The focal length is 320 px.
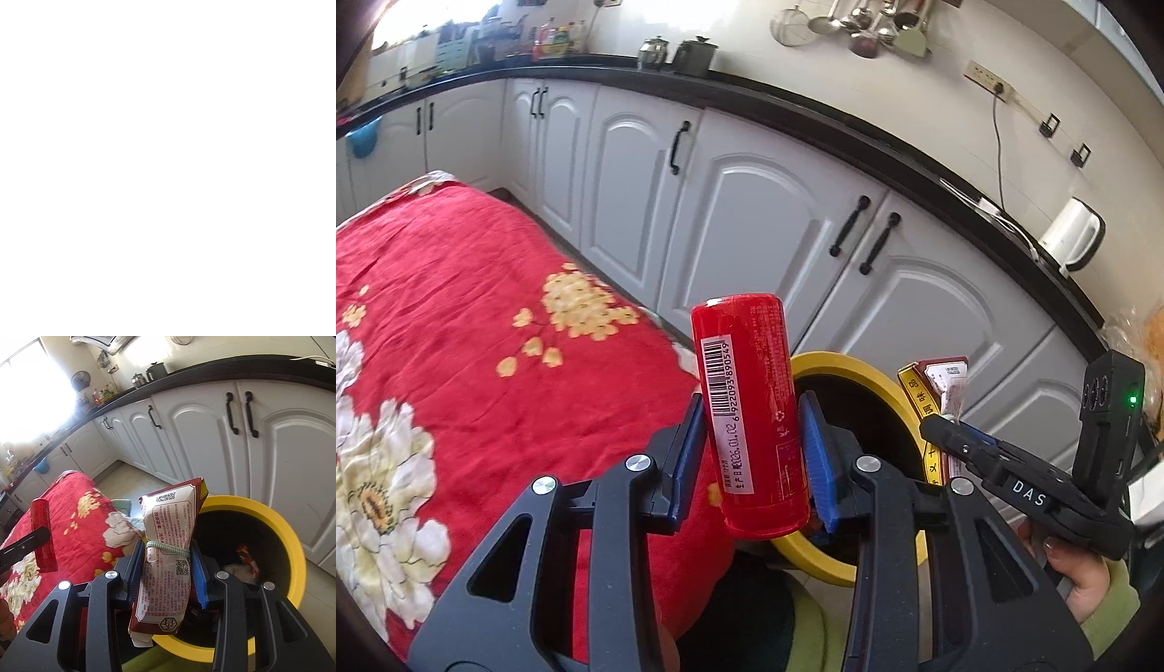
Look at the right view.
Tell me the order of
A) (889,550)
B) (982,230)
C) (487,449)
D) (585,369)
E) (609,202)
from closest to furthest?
(889,550) → (487,449) → (585,369) → (982,230) → (609,202)

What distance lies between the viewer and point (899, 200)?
447 mm

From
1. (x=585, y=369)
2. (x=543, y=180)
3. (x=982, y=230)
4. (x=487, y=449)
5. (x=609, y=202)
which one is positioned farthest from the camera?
(x=543, y=180)

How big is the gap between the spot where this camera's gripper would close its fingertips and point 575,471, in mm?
122

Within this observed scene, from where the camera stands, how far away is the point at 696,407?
4.24 inches

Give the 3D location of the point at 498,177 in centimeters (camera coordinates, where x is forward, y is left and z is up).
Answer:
(107.7, 125.0, 75.2)

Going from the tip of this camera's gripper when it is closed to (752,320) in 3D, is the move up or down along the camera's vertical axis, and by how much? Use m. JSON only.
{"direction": "up", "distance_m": 0.037}

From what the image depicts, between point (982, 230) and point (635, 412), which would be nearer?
point (635, 412)

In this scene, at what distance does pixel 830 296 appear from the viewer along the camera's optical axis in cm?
60.5

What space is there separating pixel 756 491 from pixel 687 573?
10.8 centimetres

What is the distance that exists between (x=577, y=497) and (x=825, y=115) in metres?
1.146

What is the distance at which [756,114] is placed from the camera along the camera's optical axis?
0.475 meters

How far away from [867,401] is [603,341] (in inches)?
13.11

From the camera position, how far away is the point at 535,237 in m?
0.273

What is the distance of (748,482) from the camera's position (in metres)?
0.100

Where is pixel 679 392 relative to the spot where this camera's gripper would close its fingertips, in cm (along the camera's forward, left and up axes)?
(9.2, 5.0, -1.0)

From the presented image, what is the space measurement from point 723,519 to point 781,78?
4.051 ft

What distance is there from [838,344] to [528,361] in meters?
0.571

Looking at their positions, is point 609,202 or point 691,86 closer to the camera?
point 691,86

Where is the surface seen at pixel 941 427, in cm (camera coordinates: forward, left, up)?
(17.1, -12.3, -6.4)

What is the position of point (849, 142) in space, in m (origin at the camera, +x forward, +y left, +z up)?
(0.422, -0.158, 0.294)

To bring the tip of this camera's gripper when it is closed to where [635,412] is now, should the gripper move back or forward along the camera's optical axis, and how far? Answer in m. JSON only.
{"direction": "forward", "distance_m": 0.070}

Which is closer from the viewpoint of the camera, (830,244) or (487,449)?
(487,449)

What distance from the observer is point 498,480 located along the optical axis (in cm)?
13.2

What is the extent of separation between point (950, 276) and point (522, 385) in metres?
0.585

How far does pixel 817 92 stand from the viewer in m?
0.850

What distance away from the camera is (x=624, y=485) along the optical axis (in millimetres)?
67
